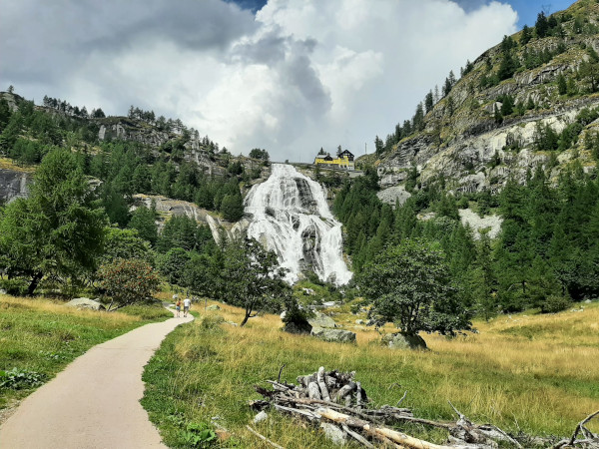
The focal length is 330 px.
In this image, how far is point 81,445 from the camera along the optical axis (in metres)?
5.26

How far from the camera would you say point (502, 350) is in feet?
71.3

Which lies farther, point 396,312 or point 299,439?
point 396,312

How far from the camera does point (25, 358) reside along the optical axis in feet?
31.2

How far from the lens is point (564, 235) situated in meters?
60.9

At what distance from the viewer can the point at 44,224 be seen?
2773 cm

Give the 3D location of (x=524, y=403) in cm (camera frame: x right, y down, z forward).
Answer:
(653, 520, 966)

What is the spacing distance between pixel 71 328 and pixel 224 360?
752 cm

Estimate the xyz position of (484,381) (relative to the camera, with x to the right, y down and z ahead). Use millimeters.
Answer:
(7040, 5978, 12672)

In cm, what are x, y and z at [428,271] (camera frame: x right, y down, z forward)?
(884, 324, 2278)

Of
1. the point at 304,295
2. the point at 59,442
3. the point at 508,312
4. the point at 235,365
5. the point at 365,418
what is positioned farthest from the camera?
the point at 304,295

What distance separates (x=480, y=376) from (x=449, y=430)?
9.05 metres

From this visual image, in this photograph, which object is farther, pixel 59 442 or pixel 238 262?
pixel 238 262

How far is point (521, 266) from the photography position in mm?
59188

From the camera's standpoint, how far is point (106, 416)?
649cm

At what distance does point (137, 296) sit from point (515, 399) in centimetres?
3168

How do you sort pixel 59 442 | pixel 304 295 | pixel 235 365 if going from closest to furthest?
1. pixel 59 442
2. pixel 235 365
3. pixel 304 295

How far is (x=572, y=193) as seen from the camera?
72.1 meters

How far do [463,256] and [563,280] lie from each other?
66.8ft

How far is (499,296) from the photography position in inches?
2176

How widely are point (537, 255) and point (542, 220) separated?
1383 centimetres

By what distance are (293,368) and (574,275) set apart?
180 ft

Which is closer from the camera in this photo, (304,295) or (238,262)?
(238,262)
